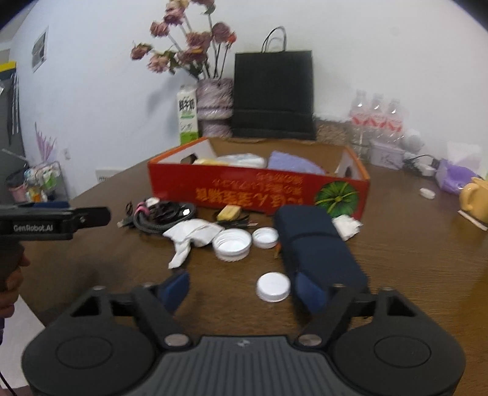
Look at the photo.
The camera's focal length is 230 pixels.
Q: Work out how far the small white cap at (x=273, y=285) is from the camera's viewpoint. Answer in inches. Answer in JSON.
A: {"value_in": 7.8}
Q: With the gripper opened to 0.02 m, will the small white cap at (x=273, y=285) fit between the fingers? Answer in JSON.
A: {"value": false}
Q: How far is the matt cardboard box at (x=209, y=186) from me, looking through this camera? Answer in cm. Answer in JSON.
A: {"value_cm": 32.0}
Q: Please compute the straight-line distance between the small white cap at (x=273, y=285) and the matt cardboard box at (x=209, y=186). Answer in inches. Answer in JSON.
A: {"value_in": 7.1}
